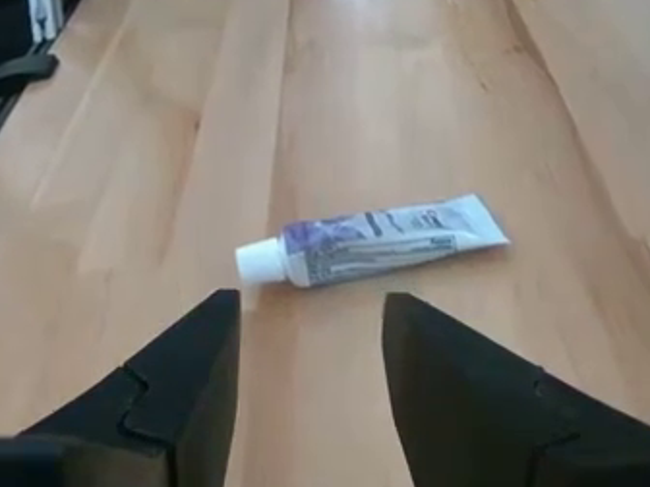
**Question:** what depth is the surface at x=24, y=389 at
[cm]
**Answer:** It's 24.1 cm away.

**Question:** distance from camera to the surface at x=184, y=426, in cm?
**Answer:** About 6.2 cm from the camera.

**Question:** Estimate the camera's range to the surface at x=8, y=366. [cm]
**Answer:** 25.1 cm from the camera.

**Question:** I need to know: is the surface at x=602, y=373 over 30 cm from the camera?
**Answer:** no

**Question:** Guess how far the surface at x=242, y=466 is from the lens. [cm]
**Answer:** That's 20.3 cm.

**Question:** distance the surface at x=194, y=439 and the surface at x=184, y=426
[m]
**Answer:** I'd say 0.005 m.

